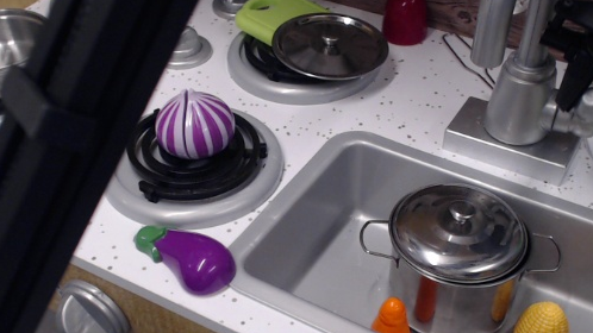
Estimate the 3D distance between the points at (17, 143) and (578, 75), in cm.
37.0
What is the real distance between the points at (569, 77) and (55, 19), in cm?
36.3
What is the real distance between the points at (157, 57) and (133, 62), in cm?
0.6
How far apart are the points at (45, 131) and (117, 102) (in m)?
0.016
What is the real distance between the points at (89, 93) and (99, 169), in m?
0.019
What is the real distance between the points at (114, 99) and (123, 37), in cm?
1.4
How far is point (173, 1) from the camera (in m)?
0.153
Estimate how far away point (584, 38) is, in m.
0.438
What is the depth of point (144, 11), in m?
0.150
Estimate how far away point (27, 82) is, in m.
0.160
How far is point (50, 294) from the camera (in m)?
0.175
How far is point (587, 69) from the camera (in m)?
0.436
